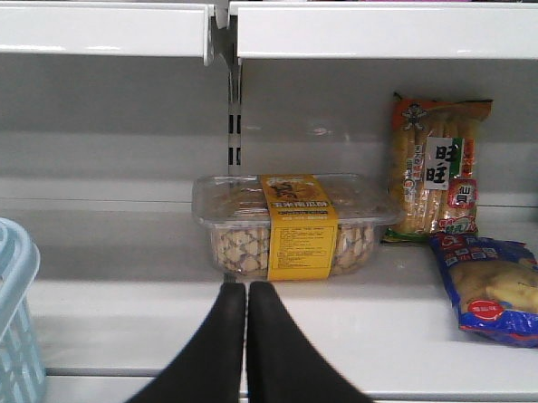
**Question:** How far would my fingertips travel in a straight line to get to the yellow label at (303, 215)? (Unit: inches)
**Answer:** 14.7 in

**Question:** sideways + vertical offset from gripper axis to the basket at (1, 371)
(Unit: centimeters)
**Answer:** Left 16.2 cm and down 14.1 cm

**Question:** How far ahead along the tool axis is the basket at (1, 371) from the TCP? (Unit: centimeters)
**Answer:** 14.2 cm

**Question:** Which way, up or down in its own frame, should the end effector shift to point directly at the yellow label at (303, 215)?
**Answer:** Down

